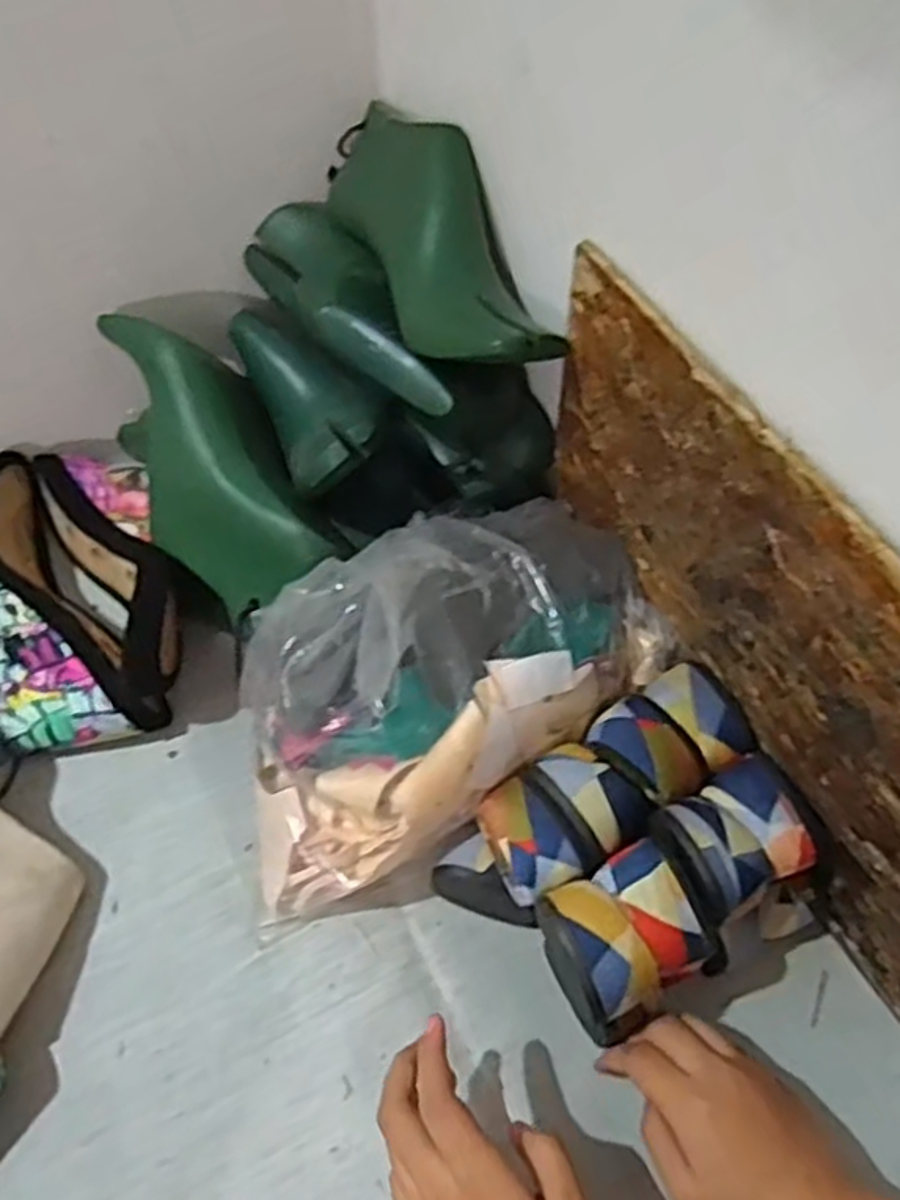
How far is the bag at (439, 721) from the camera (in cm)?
54.5
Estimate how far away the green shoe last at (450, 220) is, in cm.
54.8
